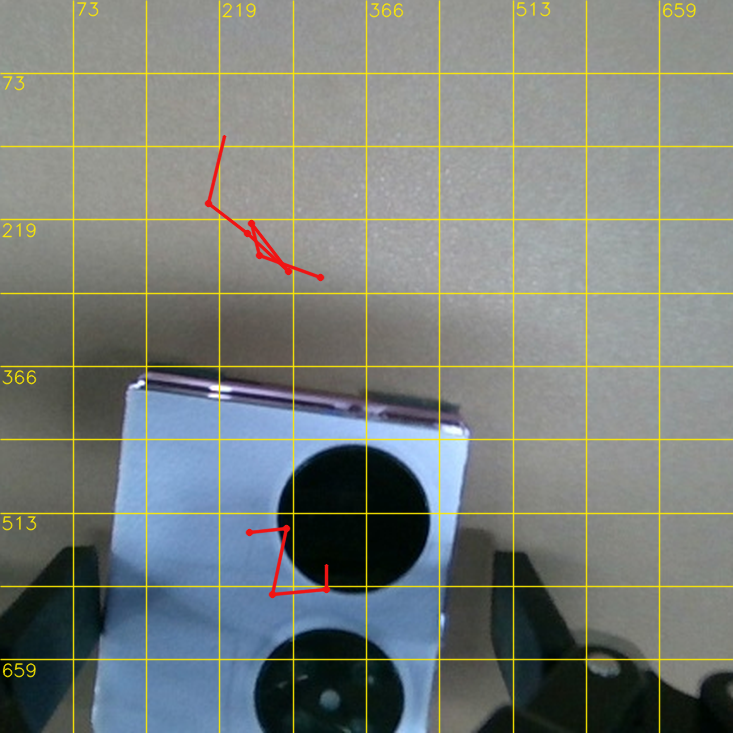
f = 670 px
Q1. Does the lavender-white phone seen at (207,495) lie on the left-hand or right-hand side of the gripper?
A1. Left.

